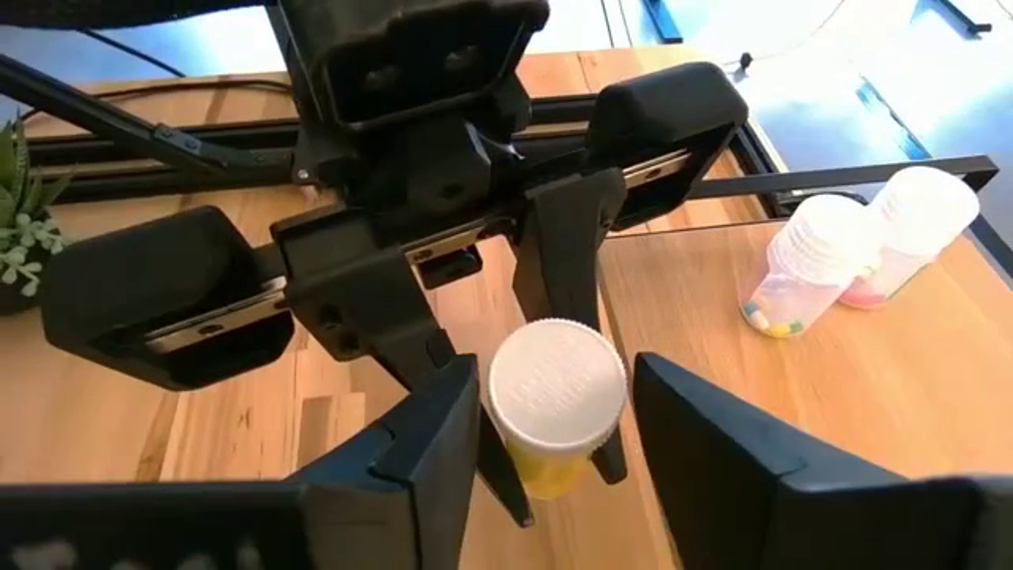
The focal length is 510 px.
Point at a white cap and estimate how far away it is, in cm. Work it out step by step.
Location: (557, 372)
Endpoints: (489, 387), (626, 387)
Span in pixels = 626 - 489 = 137 px
True span ≈ 2.7 cm
Distance from the camera = focal length × true span / span in pixels = 510 × 2.7 / 137 = 10.1 cm
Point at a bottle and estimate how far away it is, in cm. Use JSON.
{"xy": [825, 246], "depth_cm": 19.0}
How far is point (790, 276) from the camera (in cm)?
20.5
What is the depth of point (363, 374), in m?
0.37
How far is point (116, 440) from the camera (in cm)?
34.3
